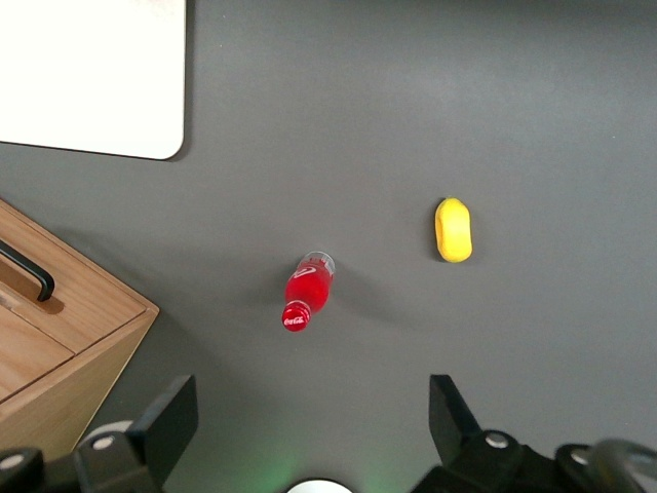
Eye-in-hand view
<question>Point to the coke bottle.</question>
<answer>(309, 293)</answer>
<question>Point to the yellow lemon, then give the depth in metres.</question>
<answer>(452, 229), 0.502 meters</answer>
